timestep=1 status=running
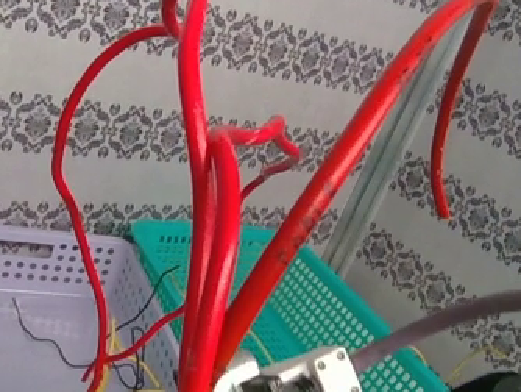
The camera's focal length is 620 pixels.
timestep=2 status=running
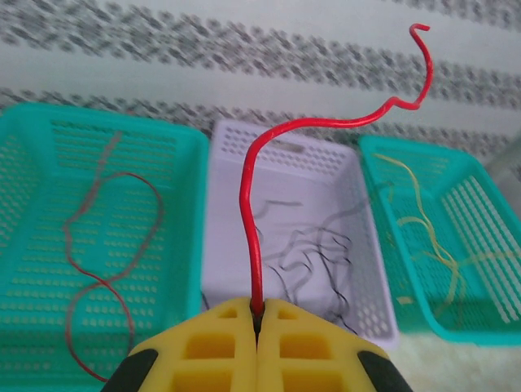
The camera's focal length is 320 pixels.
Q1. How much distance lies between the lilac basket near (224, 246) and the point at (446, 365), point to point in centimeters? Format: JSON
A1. {"answer_cm": 36.4}

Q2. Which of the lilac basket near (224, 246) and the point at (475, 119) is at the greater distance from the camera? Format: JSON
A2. {"answer": "point at (475, 119)"}

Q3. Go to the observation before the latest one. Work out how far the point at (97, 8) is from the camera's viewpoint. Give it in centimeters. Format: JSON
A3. {"answer_cm": 63.1}

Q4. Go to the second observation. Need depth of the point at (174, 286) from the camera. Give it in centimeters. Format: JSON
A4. {"answer_cm": 38.6}

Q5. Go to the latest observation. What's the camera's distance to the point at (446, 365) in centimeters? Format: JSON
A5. {"answer_cm": 45.6}

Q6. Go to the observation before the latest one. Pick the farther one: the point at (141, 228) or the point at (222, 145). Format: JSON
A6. {"answer": "point at (141, 228)"}

